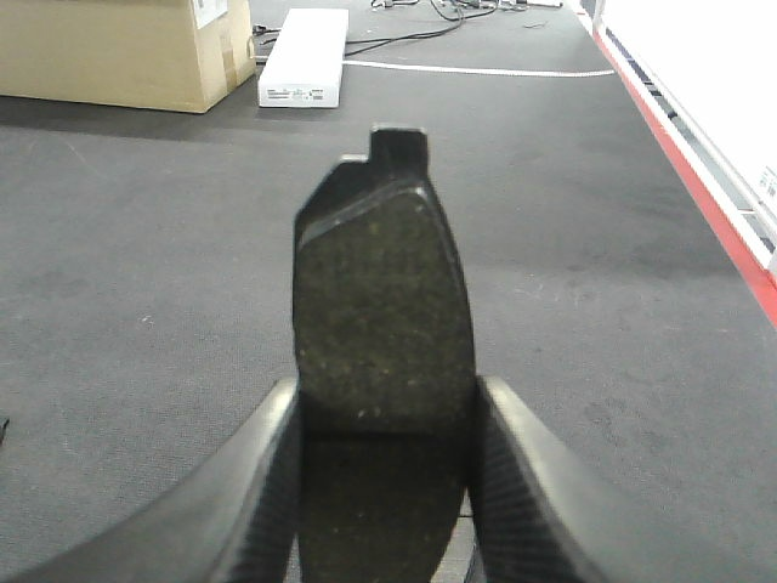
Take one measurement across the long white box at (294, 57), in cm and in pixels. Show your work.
Physical span ≈ 13.6 cm
Edge pixels: (269, 56), (341, 59)
Apparent span = √((341 − 269)² + (59 − 56)²) = 72 px
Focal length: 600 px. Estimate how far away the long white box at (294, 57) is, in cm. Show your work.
Distance = focal length × physical span / apparent span = 600 × 13.6 / 72 = 113.3 cm
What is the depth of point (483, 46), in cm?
143.0
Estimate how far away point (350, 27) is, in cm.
156.7
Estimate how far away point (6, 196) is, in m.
0.786
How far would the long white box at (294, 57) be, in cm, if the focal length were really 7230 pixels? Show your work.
Distance = focal length × physical span / apparent span = 7230 × 13.6 / 72 = 1365.7 cm
